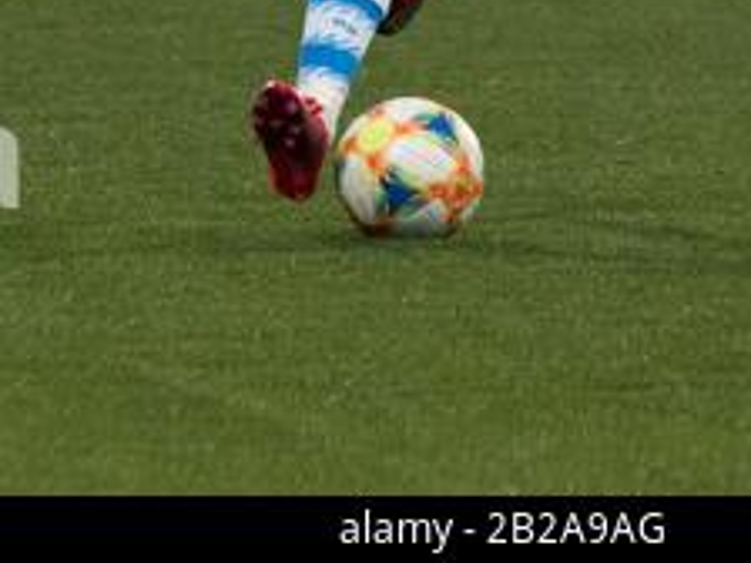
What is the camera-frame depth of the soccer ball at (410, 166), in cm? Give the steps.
Opposite edges: (334, 166), (485, 166)
Physical size across the line of sight ≈ 30.0 cm
Apparent size = 485 - 334 = 151 px
Focal length ≈ 9020 px
Depth = focal length * physical size / apparent size = 9020 * 30.0 / 151 = 1792.1 cm
